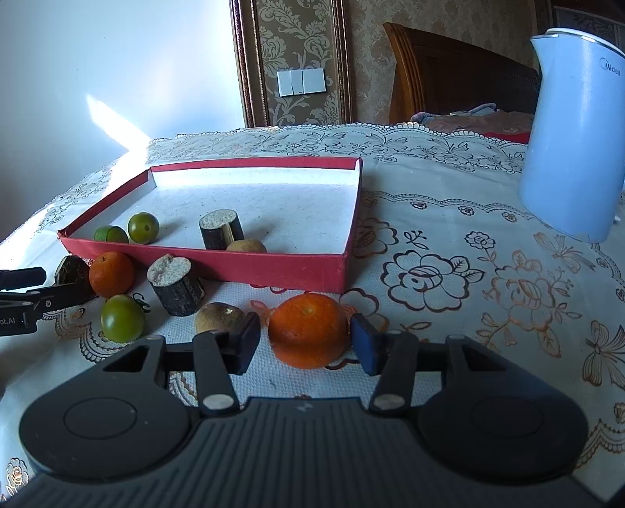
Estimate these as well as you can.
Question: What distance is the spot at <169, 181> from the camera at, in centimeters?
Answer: The spot at <169, 181> appears at a camera distance of 39.7 centimeters.

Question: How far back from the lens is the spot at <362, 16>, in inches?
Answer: The spot at <362, 16> lies at roughly 34.3 inches from the camera.

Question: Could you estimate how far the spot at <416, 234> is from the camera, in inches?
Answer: Relative to the camera, the spot at <416, 234> sits at a depth of 9.7 inches.

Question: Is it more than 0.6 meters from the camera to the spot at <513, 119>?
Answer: Yes

